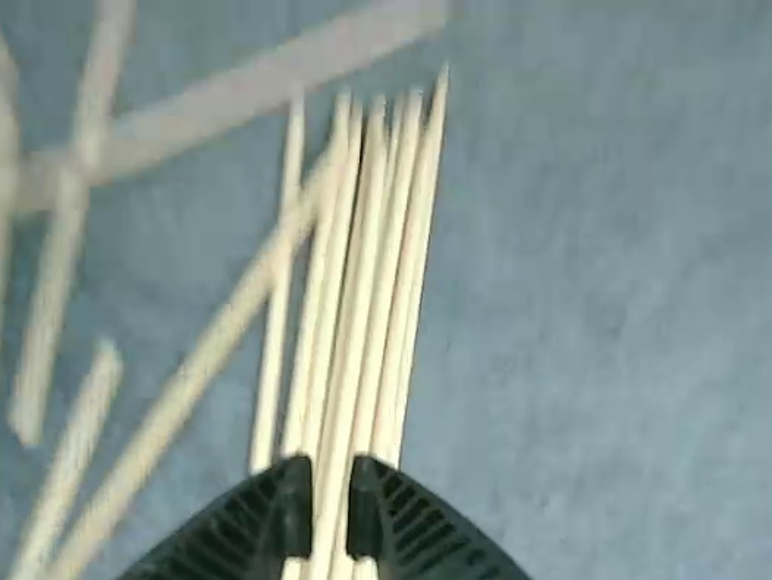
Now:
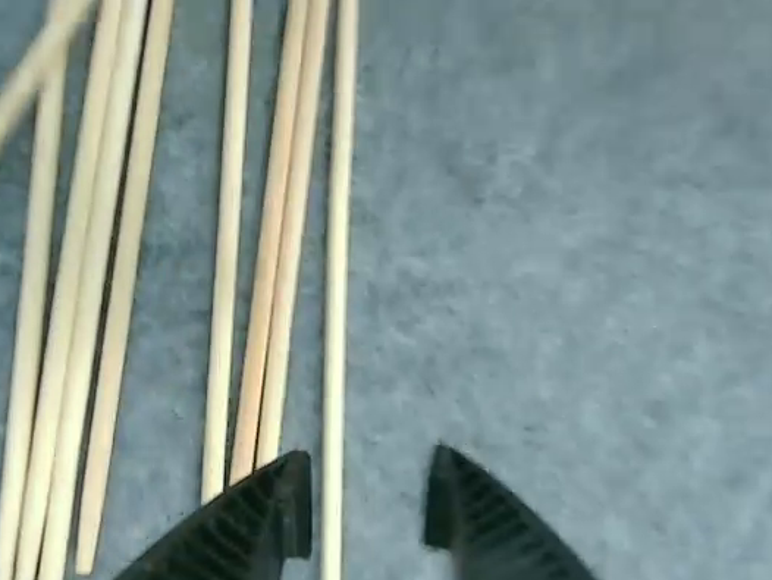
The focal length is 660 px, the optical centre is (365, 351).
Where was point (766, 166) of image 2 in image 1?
out of view
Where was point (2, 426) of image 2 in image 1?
hidden
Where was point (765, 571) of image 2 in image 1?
out of view
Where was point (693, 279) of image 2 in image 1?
out of view
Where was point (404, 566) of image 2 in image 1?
out of view
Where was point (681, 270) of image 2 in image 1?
out of view
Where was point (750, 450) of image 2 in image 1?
out of view
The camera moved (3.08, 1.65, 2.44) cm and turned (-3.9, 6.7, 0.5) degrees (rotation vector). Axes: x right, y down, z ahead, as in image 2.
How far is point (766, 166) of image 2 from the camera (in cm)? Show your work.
In image 1: out of view, so can't triangulate
Estimated depth ~ 24.9 cm
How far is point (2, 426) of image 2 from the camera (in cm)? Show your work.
In image 1: hidden, so can't triangulate
Estimated depth ~ 18.3 cm
